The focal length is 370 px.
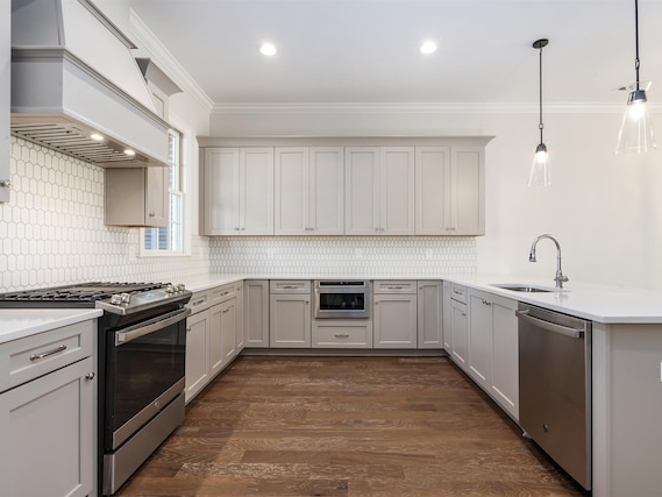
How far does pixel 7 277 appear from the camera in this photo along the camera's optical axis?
76.7 inches

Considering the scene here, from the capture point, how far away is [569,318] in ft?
5.91

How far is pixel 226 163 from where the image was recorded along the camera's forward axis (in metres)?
4.45

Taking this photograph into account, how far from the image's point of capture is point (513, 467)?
6.68ft

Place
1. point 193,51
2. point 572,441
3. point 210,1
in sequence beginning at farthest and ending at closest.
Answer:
point 193,51 > point 210,1 > point 572,441

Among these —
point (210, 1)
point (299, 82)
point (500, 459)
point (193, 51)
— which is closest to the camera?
point (500, 459)

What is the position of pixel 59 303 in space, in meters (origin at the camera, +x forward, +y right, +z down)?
(1.72, -1.24, 0.25)

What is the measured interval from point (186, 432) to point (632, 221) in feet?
17.5

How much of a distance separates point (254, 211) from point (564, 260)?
3.85m

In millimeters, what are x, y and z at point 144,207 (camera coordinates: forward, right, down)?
(2656, -1320, -290)

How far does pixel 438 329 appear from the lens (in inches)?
162

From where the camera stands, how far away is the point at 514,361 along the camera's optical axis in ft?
7.96

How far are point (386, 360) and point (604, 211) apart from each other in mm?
3288

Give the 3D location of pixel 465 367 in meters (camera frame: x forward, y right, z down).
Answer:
(3.37, 1.24, 1.09)

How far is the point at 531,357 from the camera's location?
2174mm

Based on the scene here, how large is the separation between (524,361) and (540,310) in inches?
15.5

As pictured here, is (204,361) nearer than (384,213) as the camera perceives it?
Yes

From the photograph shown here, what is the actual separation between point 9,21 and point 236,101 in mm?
3107

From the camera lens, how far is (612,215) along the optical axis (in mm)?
4516

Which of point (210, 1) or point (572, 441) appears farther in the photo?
point (210, 1)

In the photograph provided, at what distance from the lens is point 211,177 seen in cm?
445

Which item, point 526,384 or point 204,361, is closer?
point 526,384

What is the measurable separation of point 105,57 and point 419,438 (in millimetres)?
2895
